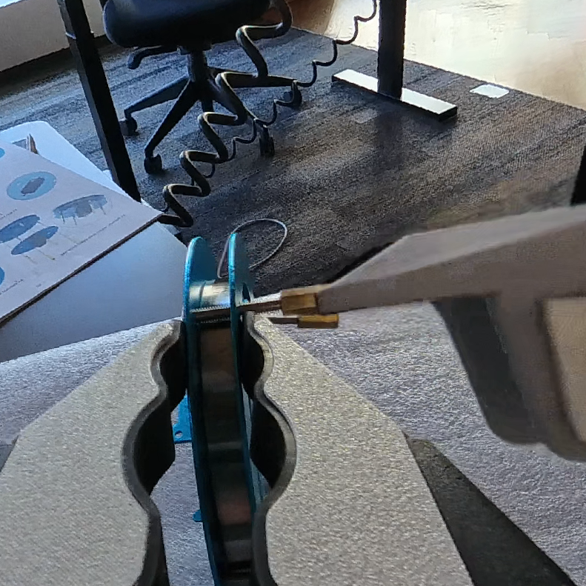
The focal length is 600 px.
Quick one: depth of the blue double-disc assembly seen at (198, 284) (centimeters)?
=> About 15.0 cm.
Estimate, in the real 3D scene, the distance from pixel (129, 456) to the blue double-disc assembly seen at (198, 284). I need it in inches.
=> About 2.7 in.
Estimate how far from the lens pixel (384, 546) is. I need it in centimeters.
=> About 7.5 cm.
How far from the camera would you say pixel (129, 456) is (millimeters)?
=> About 87 mm.
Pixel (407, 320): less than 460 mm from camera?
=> Yes.
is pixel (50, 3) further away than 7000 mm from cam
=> No.
